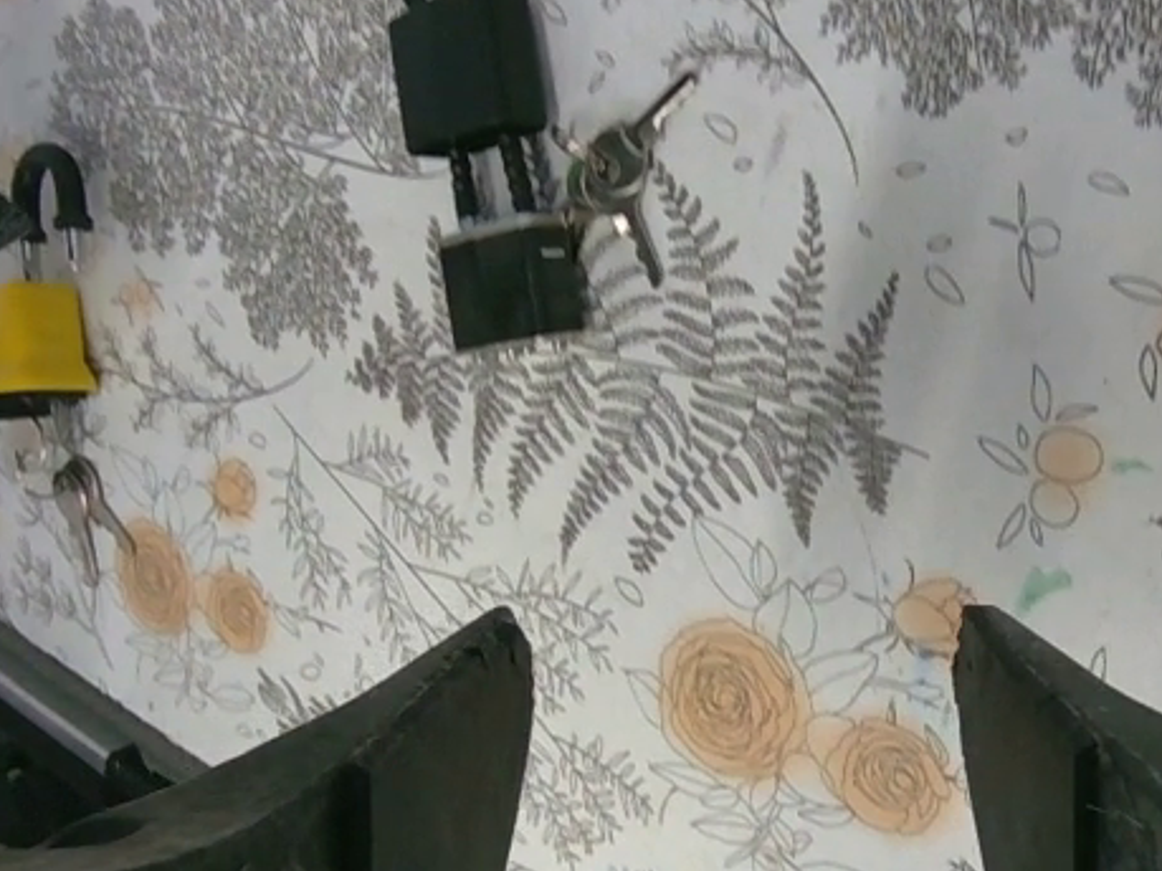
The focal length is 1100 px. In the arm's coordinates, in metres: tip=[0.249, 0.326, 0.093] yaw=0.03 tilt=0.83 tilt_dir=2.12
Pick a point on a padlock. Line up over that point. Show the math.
Padlock: pixel (11, 343)
Where the gripper would land: (951, 520)
Offset right in the image ≈ -0.285 m
Offset up in the image ≈ 0.035 m
Image right, in the arm's axes = (cos(yaw), sin(yaw)) = (cos(0.03), sin(0.03)) = (1.000, 0.030)
Image up, in the arm's axes = (-sin(yaw), cos(yaw)) = (-0.030, 1.000)
Move = offset right * image right + offset up * image up = -0.285 * (1.000, 0.030) + 0.035 * (-0.030, 1.000) = (-0.286, 0.026) m
Target = tip + move = (0.249, 0.326) + (-0.286, 0.026) = (-0.037, 0.352) m
Distance to move = sqrt((-0.286)^2 + 0.026^2) = 0.287 m
Lined up before moving (within 0.02 m)? 0.287 >= 0.02, so no
